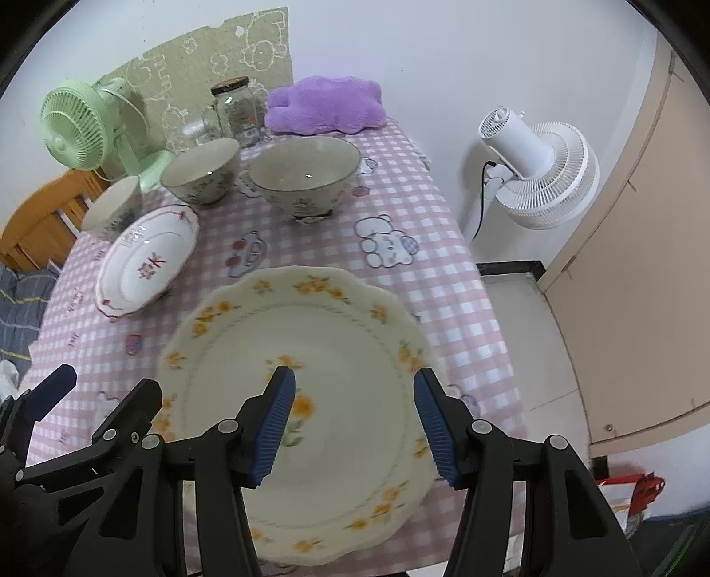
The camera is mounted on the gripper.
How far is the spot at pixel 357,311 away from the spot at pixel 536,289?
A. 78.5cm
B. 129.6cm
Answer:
B.
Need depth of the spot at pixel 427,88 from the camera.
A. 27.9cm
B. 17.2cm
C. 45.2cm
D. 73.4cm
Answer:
C.
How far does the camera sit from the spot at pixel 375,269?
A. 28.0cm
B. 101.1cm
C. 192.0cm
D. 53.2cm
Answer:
A.
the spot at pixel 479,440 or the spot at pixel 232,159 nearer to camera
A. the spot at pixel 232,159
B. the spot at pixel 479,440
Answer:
B.
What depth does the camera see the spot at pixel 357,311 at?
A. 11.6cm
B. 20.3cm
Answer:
B.
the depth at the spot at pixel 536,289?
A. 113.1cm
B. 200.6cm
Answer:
A.
